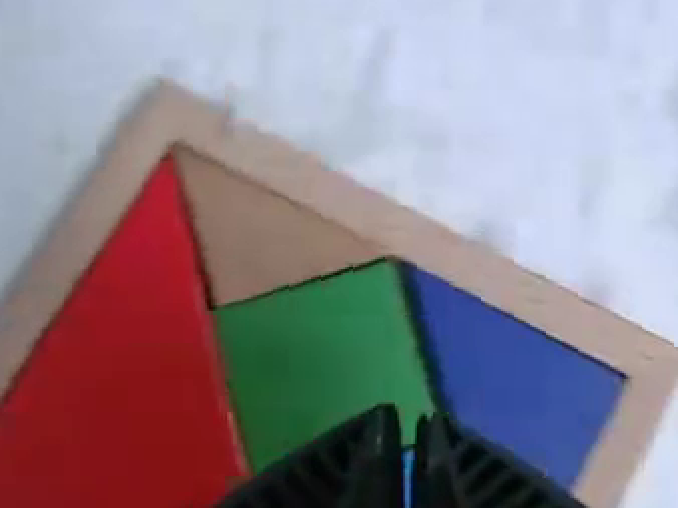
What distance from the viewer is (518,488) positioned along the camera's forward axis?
11.0 centimetres

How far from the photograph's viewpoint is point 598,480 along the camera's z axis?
0.530ft

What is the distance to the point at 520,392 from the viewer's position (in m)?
0.166

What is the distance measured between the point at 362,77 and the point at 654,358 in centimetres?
8.4

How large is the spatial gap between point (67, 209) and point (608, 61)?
0.379 feet

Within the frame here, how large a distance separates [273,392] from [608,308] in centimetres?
6.8

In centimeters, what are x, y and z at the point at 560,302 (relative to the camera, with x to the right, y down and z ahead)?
(4.3, 0.9, 17.1)

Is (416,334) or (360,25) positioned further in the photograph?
(360,25)

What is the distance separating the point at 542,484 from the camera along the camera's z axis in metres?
0.108

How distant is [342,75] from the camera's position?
0.639 feet

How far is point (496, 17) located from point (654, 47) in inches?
1.36

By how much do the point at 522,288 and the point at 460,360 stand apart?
19 mm

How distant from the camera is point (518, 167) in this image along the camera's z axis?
0.186 meters

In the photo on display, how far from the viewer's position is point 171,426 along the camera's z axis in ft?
0.563

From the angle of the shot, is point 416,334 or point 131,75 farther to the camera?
point 131,75

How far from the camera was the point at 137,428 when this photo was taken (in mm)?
172

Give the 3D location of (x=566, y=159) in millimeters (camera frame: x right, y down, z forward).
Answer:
(47, -20, 186)

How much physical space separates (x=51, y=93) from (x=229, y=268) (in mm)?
55

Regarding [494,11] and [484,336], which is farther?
[494,11]

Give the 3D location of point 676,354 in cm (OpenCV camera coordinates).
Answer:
(6.5, 1.9, 16.7)

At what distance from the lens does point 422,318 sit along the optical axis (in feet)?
0.563
